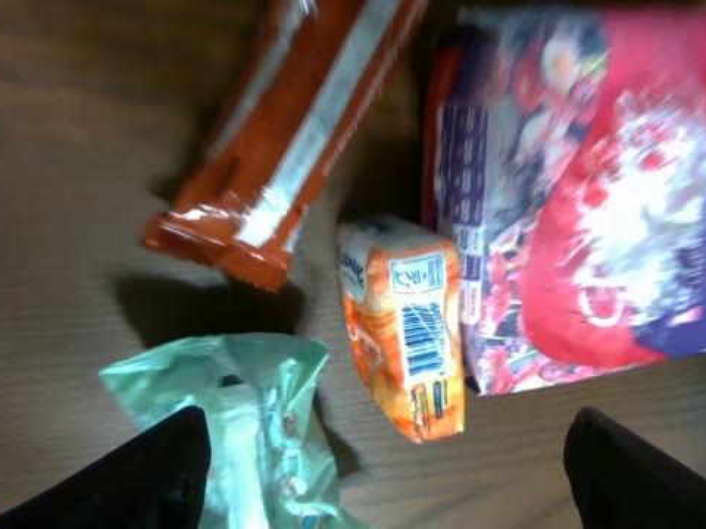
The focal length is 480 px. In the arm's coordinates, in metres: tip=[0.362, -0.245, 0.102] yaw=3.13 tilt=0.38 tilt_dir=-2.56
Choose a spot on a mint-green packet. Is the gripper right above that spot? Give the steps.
Mint-green packet: at (186, 373)
Where the gripper would land: (299, 285)
Offset right in the image ≈ -0.043 m
Offset up in the image ≈ -0.018 m
Image right, in the arm's axes = (cos(yaw), sin(yaw)) = (cos(3.13), sin(3.13)) = (-1.000, 0.012)
Image up, in the arm's axes = (-sin(yaw), cos(yaw)) = (-0.012, -1.000)
Move = offset right * image right + offset up * image up = -0.043 * (-1.000, 0.012) + (-0.018) * (-0.012, -1.000) = (0.043, 0.017) m
New position = tip + move = (0.362, -0.245) + (0.043, 0.017) = (0.405, -0.228) m
Length of the move = sqrt(0.043^2 + 0.017^2) = 0.046 m
Lined up (within 0.02 m)? 0.046 >= 0.02, so no
